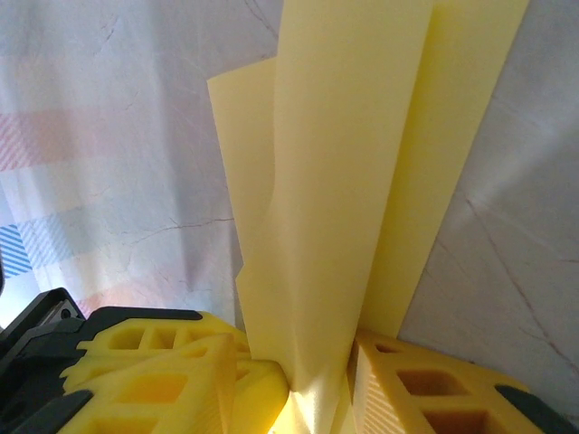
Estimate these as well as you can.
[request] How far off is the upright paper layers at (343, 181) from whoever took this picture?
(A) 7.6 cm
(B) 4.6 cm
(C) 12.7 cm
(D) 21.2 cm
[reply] (A)
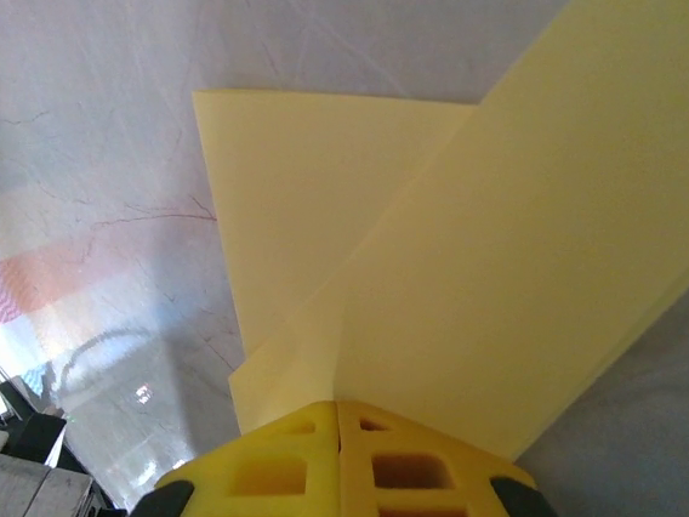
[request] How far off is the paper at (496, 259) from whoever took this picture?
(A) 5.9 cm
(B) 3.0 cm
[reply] (A)
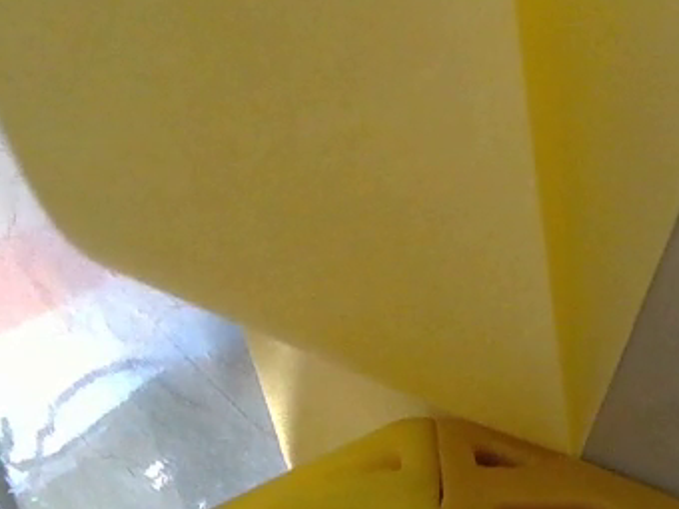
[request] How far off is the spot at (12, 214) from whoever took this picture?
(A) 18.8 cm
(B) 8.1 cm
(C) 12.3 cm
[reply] (A)
